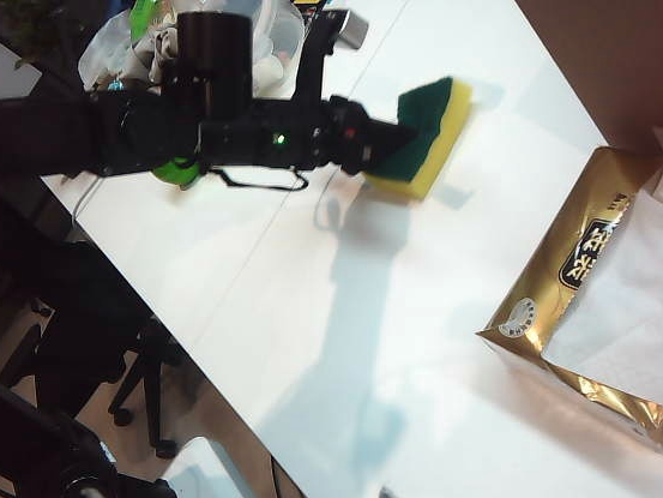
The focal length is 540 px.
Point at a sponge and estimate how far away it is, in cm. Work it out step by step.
Position in the image: (435, 108)
Edges: (395, 191), (446, 77)
Span in the image = √((446 − 395)² + (191 − 77)²) = 125 px
True span ≈ 10.6 cm
Depth = focal length × true span ÷ span in the image = 540 × 10.6 ÷ 125 = 45.8 cm
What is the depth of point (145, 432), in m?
2.084
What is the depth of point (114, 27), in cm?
133.7
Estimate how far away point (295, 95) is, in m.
0.466
